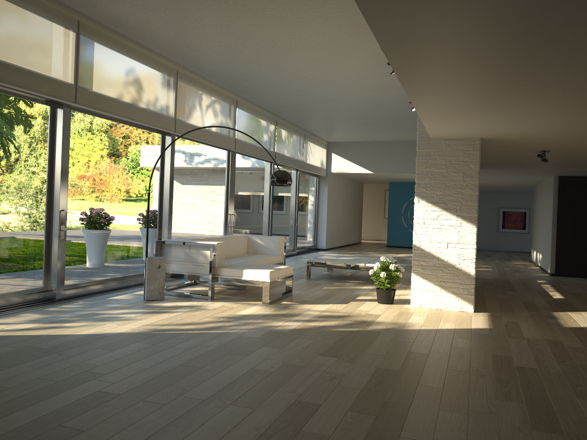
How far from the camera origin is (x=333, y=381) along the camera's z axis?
3161 millimetres

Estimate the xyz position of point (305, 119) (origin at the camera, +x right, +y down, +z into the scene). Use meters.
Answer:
(0.26, -2.02, 10.91)

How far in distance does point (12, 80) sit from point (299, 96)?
16.4ft

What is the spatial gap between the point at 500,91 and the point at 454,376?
2.00 meters

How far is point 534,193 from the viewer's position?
13.2 metres

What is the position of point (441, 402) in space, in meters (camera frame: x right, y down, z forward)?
(0.83, 1.07, 2.87)

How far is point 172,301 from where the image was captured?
5.63 m

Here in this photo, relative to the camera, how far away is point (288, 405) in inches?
108

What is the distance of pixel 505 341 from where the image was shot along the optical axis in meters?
4.37

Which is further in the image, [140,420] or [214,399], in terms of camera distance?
[214,399]

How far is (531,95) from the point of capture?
145 inches

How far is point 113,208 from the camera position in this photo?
244 inches

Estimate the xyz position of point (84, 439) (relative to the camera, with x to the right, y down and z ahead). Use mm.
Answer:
(-923, 1000, 2245)

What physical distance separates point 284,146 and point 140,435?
361 inches

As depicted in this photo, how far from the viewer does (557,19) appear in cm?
228

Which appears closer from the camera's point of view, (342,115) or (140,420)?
(140,420)

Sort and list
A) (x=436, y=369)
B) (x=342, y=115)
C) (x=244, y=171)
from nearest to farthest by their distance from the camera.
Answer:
(x=436, y=369), (x=244, y=171), (x=342, y=115)

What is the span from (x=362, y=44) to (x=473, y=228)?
2.49 m

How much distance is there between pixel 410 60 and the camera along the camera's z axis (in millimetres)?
2964

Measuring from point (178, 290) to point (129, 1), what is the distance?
3367 millimetres

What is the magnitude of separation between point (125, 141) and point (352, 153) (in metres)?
8.57

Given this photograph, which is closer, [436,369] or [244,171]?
[436,369]

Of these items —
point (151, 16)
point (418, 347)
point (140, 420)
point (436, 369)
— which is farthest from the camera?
point (151, 16)
